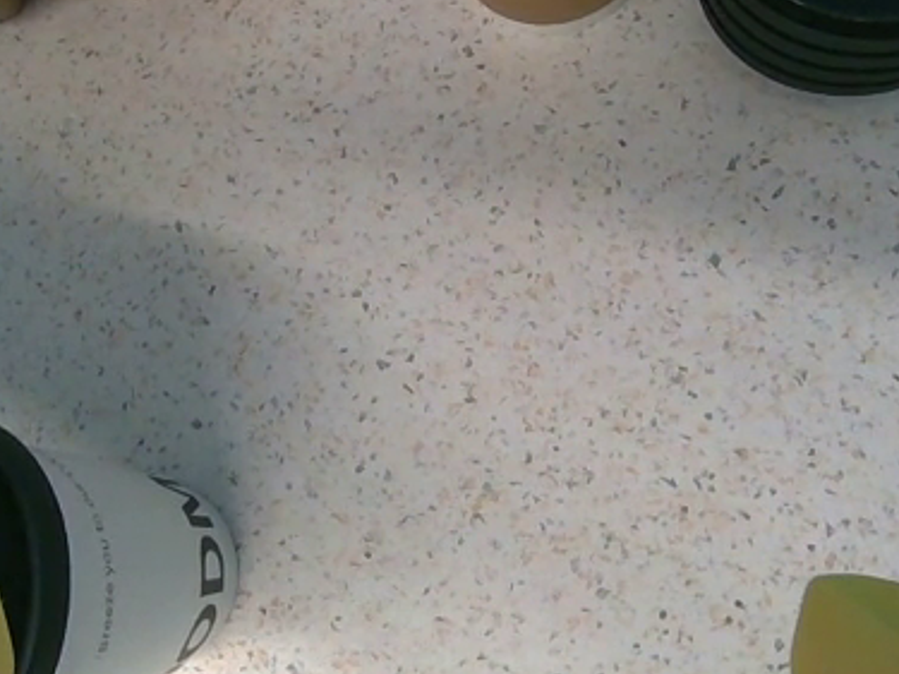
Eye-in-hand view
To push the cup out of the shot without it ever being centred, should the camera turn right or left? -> Right.
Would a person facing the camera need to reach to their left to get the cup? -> No.
